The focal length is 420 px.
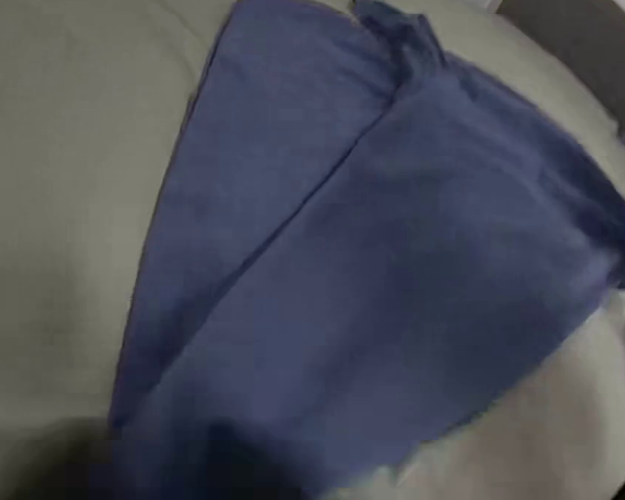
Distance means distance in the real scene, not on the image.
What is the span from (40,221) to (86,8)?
0.199 meters

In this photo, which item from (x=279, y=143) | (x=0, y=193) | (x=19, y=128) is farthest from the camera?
(x=279, y=143)

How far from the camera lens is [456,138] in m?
0.342

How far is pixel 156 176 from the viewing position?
186 millimetres

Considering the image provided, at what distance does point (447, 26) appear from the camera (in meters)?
0.667

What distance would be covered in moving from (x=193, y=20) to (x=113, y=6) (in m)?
0.063

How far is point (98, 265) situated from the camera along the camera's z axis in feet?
0.486

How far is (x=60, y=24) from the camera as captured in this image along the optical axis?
0.715 feet

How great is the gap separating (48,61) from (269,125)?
137mm

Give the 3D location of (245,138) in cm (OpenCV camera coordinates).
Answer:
(-3.5, -6.1, 22.4)

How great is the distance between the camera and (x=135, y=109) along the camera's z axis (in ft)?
0.664

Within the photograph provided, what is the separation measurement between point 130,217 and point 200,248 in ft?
0.108

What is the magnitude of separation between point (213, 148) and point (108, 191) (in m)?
0.064

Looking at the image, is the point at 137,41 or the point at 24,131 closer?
the point at 24,131

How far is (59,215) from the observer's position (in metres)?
0.149

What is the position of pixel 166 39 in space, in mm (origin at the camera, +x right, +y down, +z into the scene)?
(-91, -147, 254)

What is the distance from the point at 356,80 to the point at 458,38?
464mm

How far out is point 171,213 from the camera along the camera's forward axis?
0.179 m

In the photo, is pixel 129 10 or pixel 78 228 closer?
pixel 78 228

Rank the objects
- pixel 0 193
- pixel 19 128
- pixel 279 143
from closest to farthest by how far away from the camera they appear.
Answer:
pixel 0 193 < pixel 19 128 < pixel 279 143

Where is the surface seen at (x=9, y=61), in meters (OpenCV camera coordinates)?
(-0.164, -0.114, 0.180)

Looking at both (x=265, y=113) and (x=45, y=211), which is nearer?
(x=45, y=211)

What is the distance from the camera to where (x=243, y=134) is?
22.5 cm
